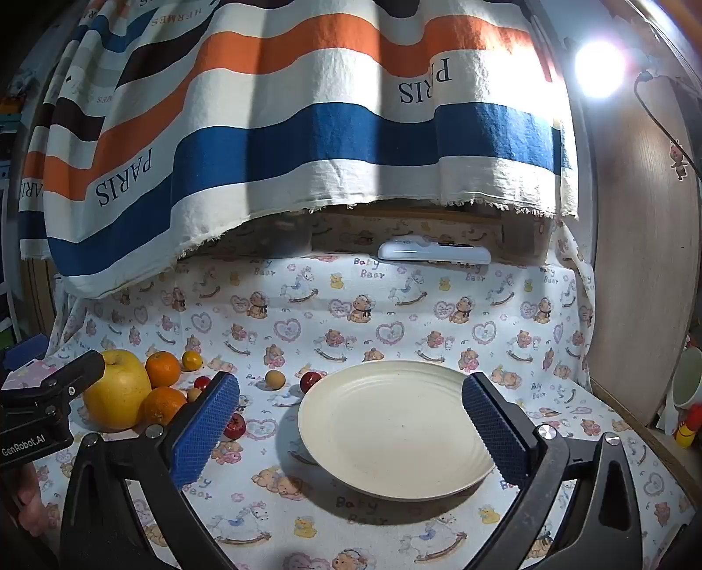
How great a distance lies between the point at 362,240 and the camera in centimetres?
40.9

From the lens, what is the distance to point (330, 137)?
0.760 ft

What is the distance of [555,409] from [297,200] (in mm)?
417

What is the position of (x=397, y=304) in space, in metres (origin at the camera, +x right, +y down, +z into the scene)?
(0.057, 0.011, 0.328)

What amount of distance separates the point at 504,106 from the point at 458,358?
1.059 ft

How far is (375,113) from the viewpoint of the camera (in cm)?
26.4

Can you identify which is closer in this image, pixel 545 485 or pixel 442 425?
pixel 545 485

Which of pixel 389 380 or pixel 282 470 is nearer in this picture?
pixel 282 470

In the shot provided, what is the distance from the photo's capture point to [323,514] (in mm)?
145

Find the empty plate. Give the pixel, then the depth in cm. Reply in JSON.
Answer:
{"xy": [395, 428], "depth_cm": 23.2}

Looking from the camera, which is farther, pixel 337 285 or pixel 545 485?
pixel 337 285

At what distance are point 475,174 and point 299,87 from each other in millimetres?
210

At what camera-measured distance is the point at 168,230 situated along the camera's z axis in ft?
0.84

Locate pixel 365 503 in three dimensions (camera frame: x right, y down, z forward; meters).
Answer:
(0.011, 0.153, 0.155)

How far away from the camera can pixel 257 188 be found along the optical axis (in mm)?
274

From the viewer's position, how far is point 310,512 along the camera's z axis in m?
0.14

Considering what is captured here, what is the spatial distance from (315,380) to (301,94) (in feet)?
1.04

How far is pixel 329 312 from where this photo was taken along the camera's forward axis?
334 mm
